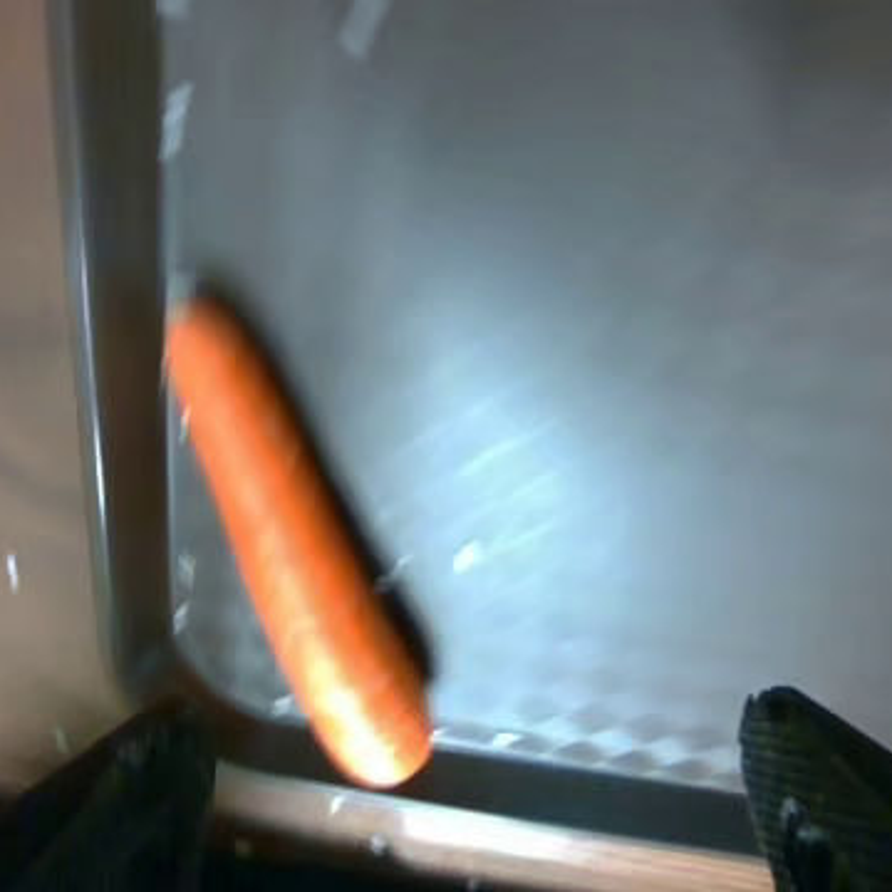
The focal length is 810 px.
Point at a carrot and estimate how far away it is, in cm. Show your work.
Location: (338, 645)
Edge pixels: (241, 570), (339, 522)
Apparent size = √((339 − 241)² + (570 − 522)²) = 109 px
Actual size ≈ 2.8 cm
Distance = focal length × actual size ÷ apparent size = 810 × 2.8 ÷ 109 = 20.8 cm
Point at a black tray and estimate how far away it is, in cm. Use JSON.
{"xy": [734, 286], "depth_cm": 17.1}
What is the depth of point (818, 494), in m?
0.196
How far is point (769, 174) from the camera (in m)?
0.159
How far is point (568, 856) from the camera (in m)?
0.276
